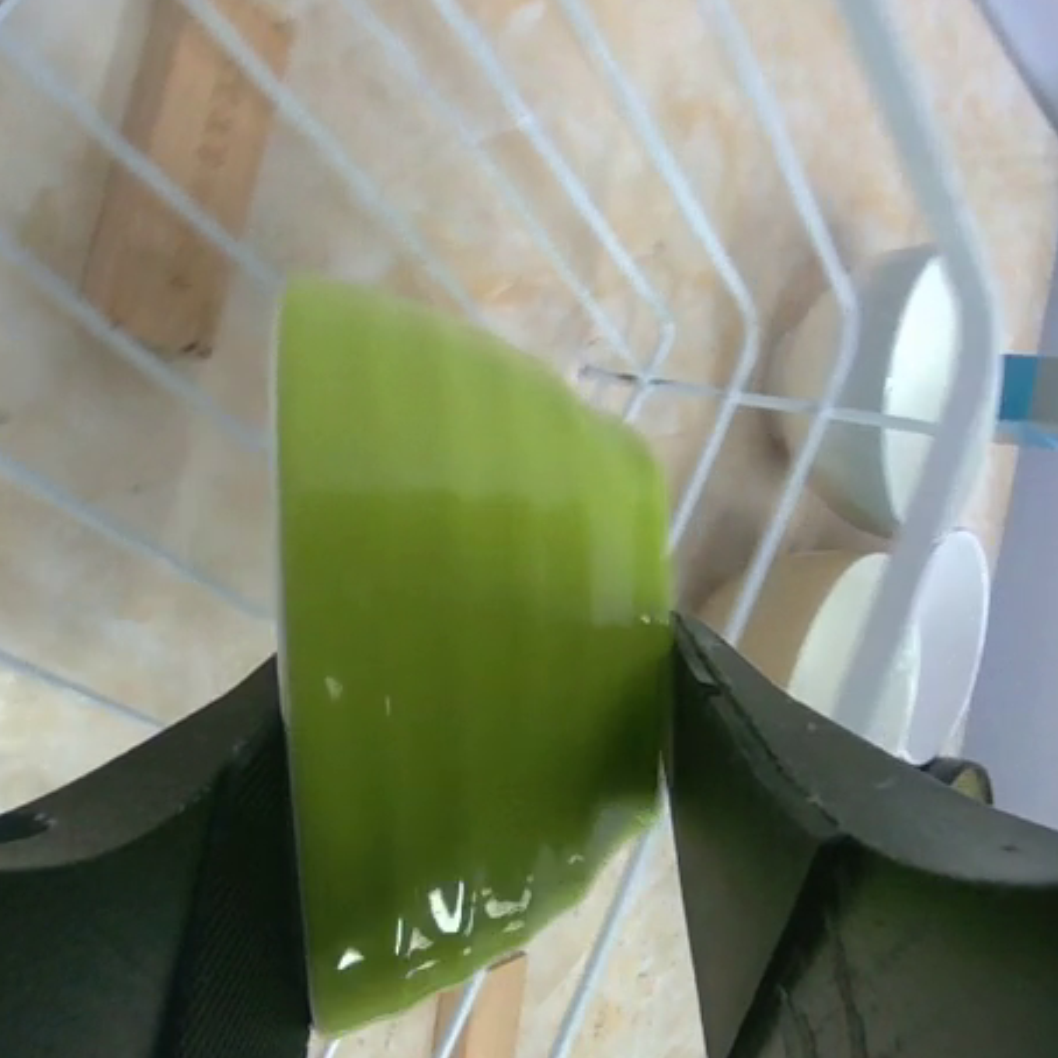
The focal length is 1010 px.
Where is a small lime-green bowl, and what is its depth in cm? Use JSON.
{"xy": [474, 567], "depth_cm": 11.0}
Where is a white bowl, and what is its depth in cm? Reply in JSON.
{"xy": [816, 595], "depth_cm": 33.9}
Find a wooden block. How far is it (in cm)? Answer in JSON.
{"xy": [199, 110], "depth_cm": 20.3}
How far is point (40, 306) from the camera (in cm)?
20.0
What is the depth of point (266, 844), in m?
0.09
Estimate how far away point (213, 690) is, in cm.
24.2
